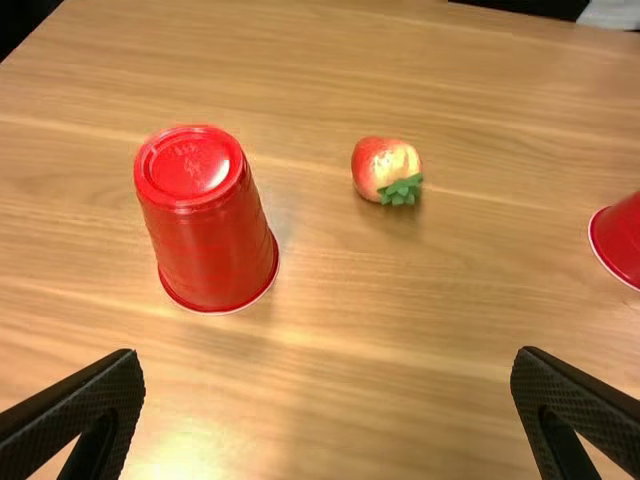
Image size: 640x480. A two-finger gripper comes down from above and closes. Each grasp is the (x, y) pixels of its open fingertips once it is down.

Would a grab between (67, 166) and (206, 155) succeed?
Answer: No

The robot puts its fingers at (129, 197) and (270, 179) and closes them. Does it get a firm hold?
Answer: Yes

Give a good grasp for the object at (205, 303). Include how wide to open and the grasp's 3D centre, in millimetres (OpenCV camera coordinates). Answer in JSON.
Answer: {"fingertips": [[130, 195], [269, 216]], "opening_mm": 87, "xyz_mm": [-76, -20, 241]}

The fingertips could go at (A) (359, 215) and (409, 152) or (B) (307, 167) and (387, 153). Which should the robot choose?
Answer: A

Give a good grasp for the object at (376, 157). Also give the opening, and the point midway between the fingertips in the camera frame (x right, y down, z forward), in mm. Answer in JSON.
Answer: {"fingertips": [[340, 162], [425, 192]], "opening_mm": 79, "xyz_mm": [52, -54, 344]}

